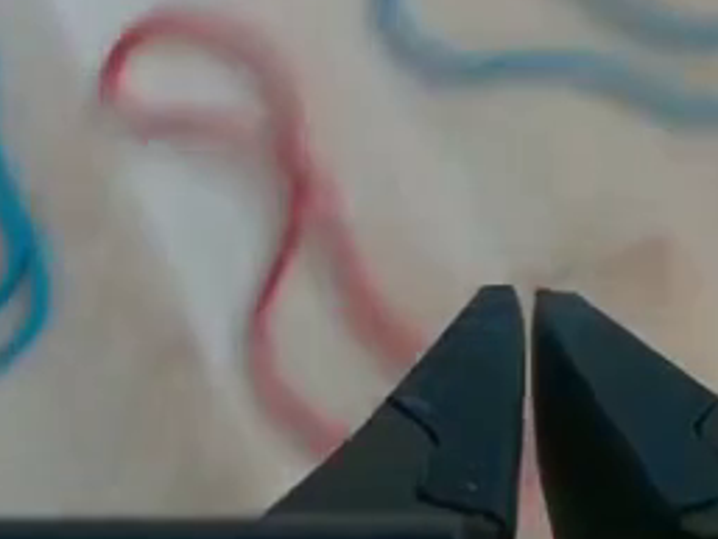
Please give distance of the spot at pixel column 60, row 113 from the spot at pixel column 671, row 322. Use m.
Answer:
0.122 meters
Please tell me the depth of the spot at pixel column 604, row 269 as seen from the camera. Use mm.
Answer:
172 millimeters
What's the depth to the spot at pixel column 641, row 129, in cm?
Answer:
17.5 centimeters
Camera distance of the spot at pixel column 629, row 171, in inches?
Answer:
6.8 inches
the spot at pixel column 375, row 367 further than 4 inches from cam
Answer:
yes
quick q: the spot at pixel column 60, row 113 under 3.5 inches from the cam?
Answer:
no
